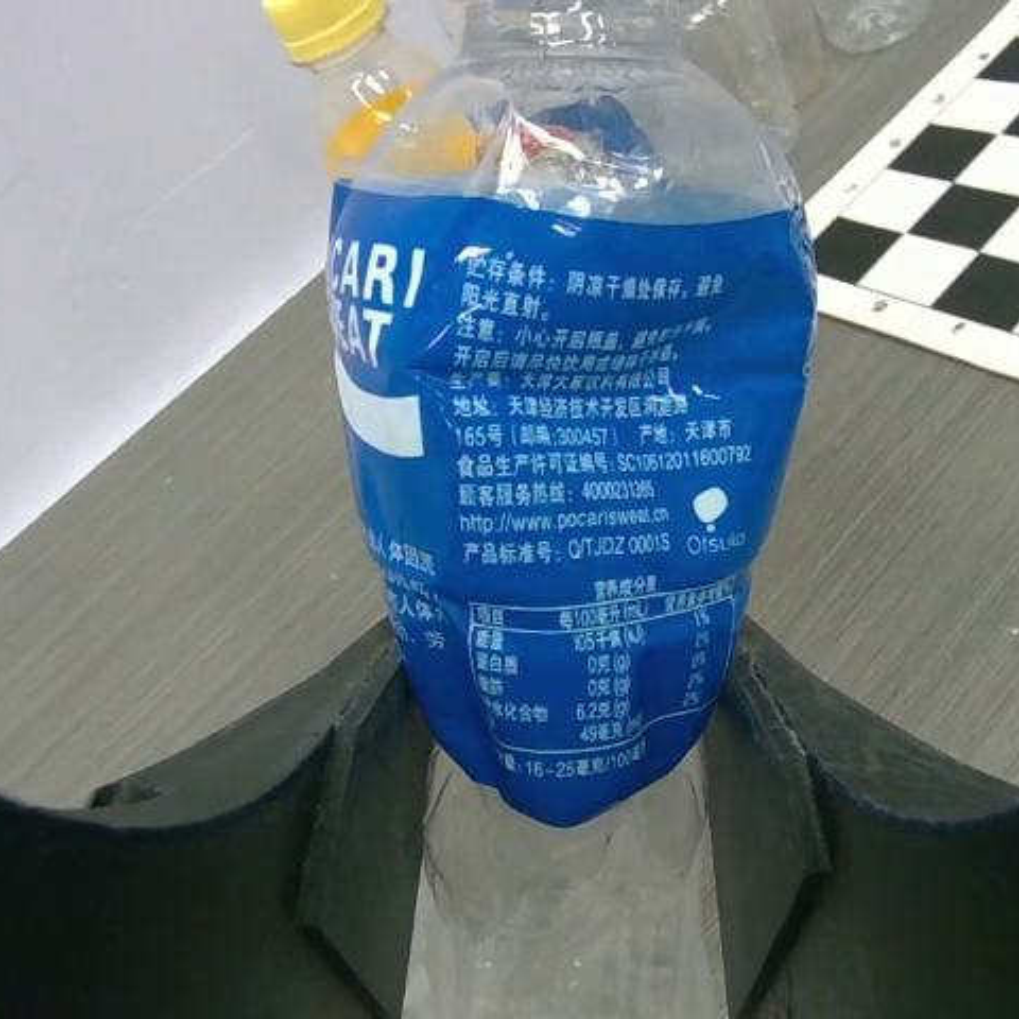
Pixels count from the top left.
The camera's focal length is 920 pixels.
Find the distance between the blue label located at (572, 361) and the camera. Reply in plain English. About 9.3 cm from the camera.
I'm curious how long the blue label located at (572, 361) is. Reply in plain English. My estimate is 6.6 cm.
The blue label located at (572, 361) width? Reply in plain English. The blue label located at (572, 361): about 4.7 cm.
